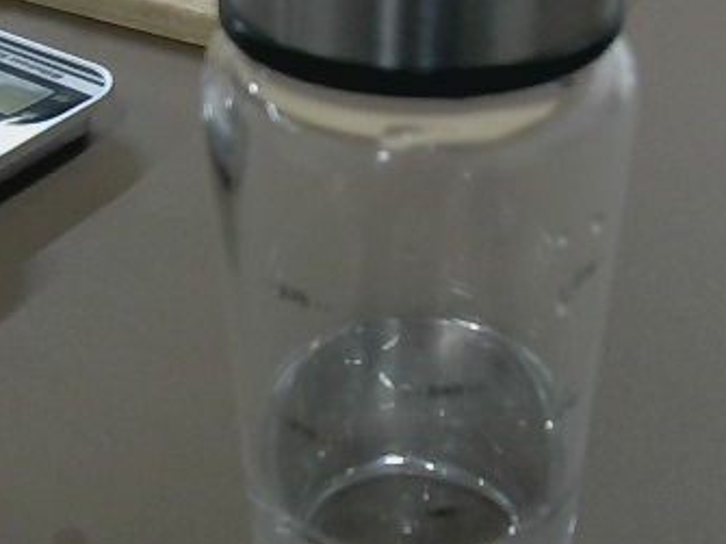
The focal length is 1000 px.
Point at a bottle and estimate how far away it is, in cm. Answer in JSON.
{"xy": [419, 92], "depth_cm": 11.7}
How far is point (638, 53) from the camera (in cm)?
44.3
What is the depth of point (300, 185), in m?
0.127
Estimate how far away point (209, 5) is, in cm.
44.0
